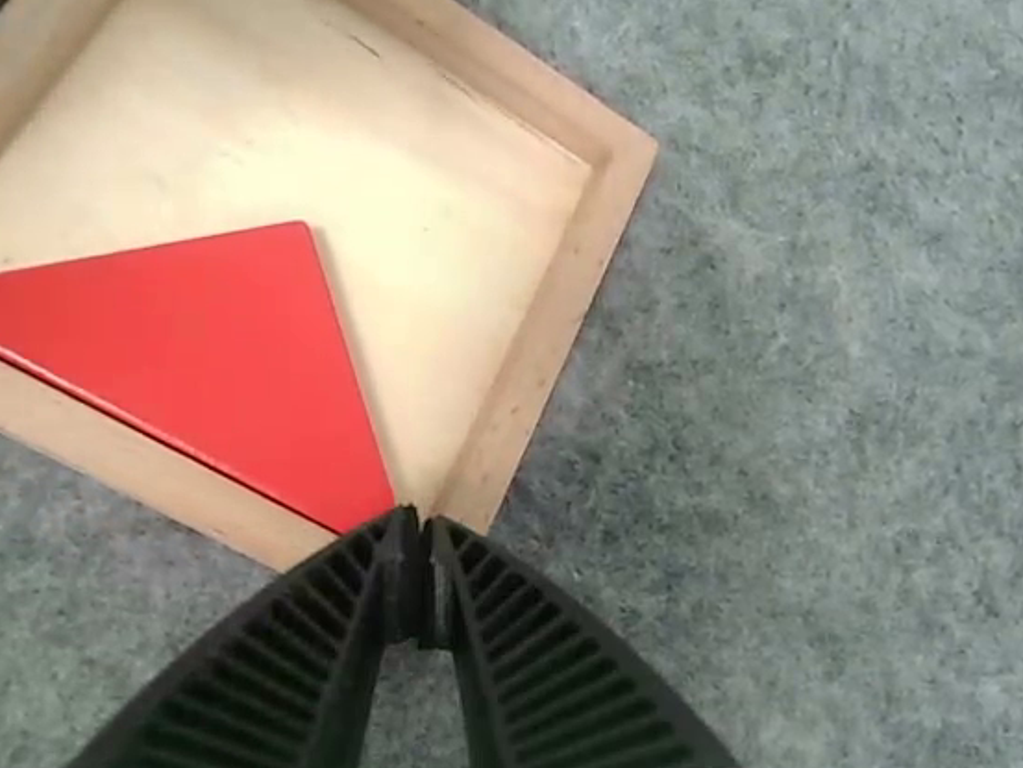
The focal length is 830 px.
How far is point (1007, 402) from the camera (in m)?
0.22
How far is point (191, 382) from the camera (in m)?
0.15
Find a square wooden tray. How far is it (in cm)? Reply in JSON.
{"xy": [141, 102], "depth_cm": 16.2}
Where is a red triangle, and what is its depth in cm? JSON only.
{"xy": [206, 343], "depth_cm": 14.8}
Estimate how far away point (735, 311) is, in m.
0.20
